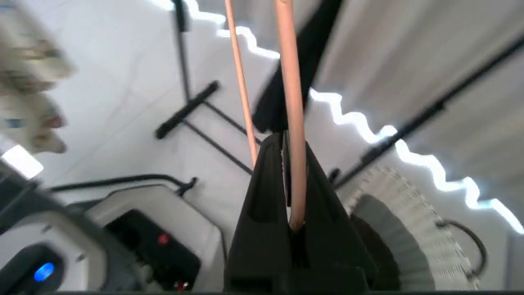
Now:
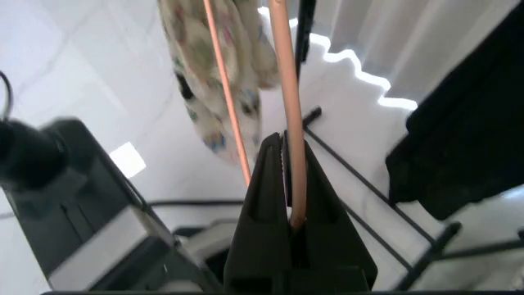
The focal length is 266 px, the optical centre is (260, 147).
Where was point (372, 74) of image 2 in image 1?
[266, 49]
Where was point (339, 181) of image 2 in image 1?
[239, 147]
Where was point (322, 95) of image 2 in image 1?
[218, 70]
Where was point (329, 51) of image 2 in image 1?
[223, 28]
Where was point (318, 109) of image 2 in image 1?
[215, 83]
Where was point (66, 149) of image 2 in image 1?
out of view
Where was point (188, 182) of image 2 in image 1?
[83, 164]
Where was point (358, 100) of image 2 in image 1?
[252, 72]
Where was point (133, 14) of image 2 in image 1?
out of view
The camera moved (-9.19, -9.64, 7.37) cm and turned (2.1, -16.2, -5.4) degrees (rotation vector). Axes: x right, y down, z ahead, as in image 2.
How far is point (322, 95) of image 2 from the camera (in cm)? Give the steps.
In image 1: (218, 70)
Lens distortion: small
Without the rotation = (218, 70) rotated by (-2.1, 16.2, 5.4) degrees = (301, 81)
Parallax in x = 301 − 322 = -21 px
Pixels from centre = 301 − 260 = 41 px
Depth = (focal length × move right − pixels from centre × move ahead) ÷ parallax = (266 × (-9.19) − 41 × 7.37) ÷ (-21) = (-2444.54 − 302.17) ÷ (-21) = -2746.71 ÷ (-21) = 130.8 cm
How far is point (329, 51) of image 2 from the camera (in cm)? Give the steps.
In image 1: (223, 28)
Lens distortion: small
Without the rotation = (223, 28) rotated by (-2.1, 16.2, 5.4) degrees = (309, 39)
Parallax in x = 309 − 329 = -20 px
Pixels from centre = 309 − 260 = 49 px
Depth = (focal length × move right − pixels from centre × move ahead) ÷ parallax = (266 × (-9.19) − 49 × 7.37) ÷ (-20) = (-2444.54 − 361.13) ÷ (-20) = -2805.67 ÷ (-20) = 140.3 cm
